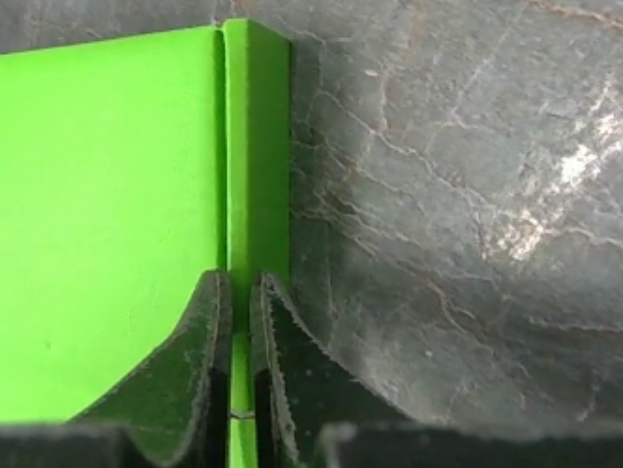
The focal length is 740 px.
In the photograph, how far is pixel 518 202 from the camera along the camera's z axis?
0.134m

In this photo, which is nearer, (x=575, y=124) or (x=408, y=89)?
(x=575, y=124)

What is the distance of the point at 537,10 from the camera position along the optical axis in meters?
0.130

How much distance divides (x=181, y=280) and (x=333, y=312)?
3.4 cm

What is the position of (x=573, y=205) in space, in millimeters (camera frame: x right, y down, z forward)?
(44, -5, 128)

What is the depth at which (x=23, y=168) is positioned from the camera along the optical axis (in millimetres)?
172

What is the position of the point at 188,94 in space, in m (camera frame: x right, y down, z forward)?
(-0.026, -0.029, 0.150)

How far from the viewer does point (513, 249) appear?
136 millimetres

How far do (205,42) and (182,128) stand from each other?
0.018 meters

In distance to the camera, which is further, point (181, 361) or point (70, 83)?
point (70, 83)

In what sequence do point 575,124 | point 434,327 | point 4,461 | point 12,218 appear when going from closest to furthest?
point 4,461 → point 575,124 → point 434,327 → point 12,218

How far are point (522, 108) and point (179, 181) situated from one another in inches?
2.73

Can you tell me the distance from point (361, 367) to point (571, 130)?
65 mm

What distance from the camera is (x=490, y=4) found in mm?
135

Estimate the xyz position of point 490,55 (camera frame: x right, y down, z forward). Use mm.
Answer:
(33, -33, 136)

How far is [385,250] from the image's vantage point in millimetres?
154

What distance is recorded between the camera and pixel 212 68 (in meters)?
0.147

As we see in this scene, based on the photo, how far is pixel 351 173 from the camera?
15.8cm

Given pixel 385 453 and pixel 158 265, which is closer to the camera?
pixel 385 453

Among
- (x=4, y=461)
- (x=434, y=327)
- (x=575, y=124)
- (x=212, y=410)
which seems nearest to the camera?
(x=4, y=461)

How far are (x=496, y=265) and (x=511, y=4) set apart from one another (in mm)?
47

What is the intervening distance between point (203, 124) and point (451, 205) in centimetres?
5.2

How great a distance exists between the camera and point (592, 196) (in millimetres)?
126
